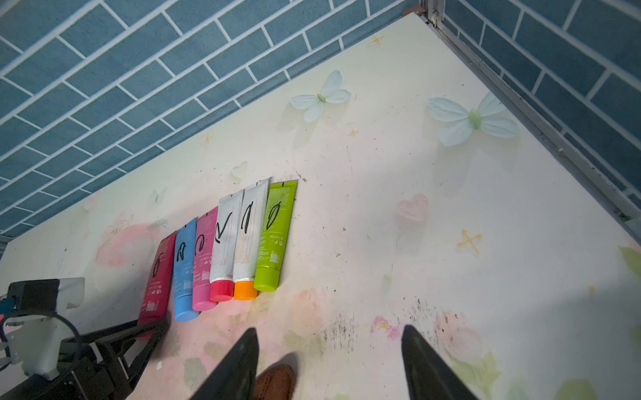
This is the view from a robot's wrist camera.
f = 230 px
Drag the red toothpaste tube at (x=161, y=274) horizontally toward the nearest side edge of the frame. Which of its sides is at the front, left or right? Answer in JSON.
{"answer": "left"}
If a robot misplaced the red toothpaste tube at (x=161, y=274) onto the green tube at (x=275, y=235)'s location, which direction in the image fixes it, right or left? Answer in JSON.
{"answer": "left"}
